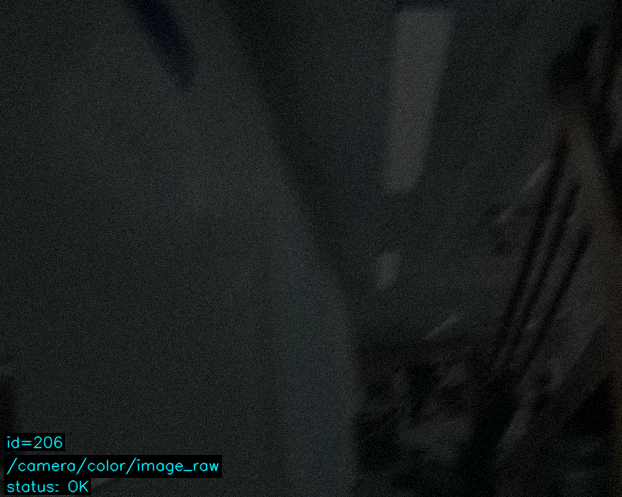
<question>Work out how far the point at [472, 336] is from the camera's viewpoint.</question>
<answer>144.7 inches</answer>
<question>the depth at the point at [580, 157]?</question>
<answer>40.7 inches</answer>
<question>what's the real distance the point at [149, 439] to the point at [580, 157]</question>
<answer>58.2 inches</answer>
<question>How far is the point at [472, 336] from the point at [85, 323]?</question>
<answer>160.4 inches</answer>
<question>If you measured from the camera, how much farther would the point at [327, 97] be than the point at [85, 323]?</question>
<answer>56.3 inches</answer>
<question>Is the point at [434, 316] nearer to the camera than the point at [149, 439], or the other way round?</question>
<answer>the point at [149, 439]</answer>
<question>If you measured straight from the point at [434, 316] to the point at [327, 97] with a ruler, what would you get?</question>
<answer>109.2 inches</answer>
